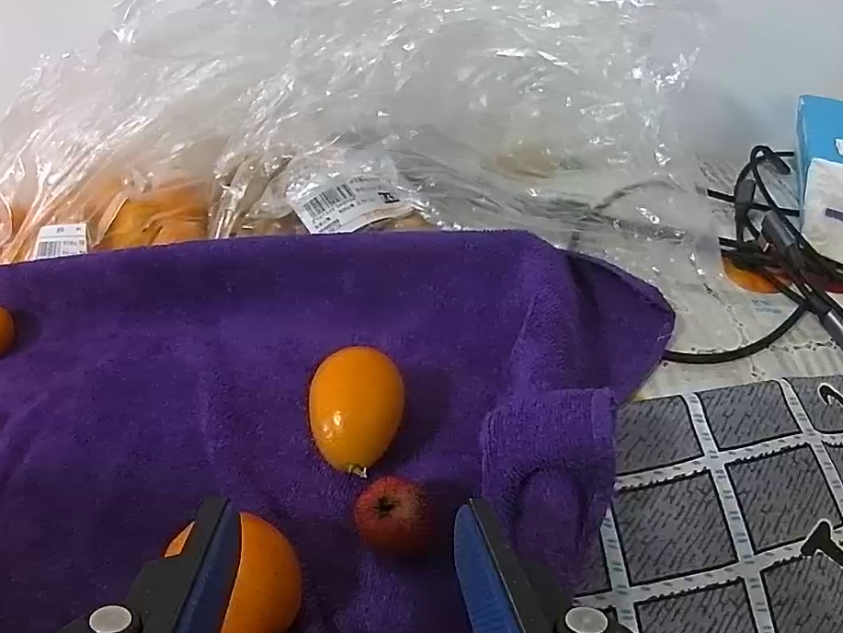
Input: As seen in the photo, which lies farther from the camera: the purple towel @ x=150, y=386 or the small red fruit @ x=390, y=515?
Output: the purple towel
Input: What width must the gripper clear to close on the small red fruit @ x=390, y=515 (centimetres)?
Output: 2.1cm
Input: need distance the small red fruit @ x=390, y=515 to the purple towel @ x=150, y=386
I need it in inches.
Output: 5.2in
